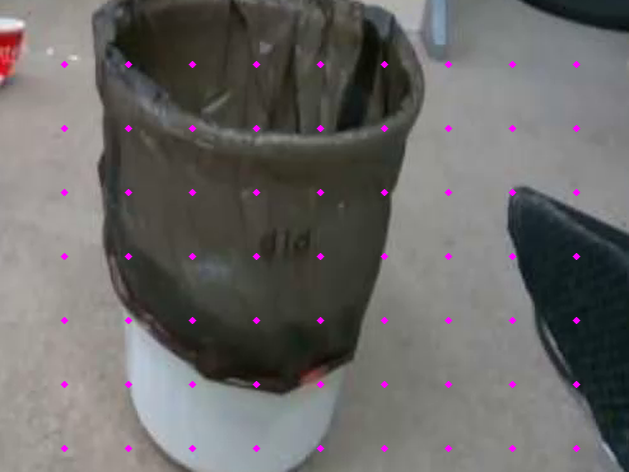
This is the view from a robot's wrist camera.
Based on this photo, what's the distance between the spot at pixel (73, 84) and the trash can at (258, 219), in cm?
71.1cm.
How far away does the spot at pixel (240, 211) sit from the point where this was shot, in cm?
38.4cm.
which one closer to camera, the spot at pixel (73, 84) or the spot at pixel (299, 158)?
The spot at pixel (299, 158).
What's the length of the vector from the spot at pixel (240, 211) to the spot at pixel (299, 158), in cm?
4.5cm.
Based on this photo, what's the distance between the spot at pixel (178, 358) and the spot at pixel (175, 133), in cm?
12.8cm.
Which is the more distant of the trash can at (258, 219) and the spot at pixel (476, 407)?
The spot at pixel (476, 407).
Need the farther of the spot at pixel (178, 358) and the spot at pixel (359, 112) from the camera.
The spot at pixel (359, 112).
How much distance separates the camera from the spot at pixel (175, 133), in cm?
36.5cm.
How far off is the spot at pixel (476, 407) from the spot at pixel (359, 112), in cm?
23.4cm.
